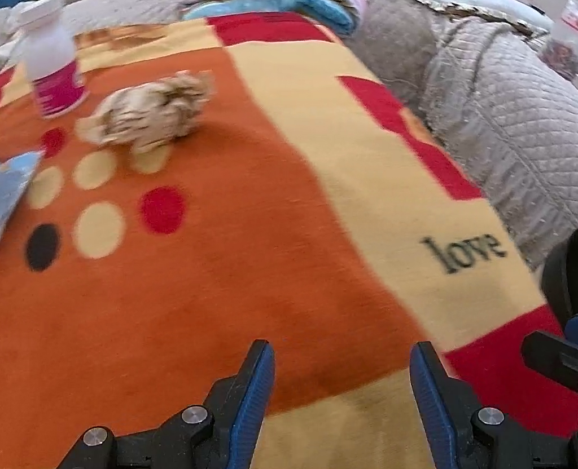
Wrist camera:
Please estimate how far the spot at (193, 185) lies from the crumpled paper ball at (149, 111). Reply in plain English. The spot at (193, 185) and the crumpled paper ball at (149, 111) are 55 mm apart.
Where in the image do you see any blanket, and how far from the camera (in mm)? (245, 294), 154 mm
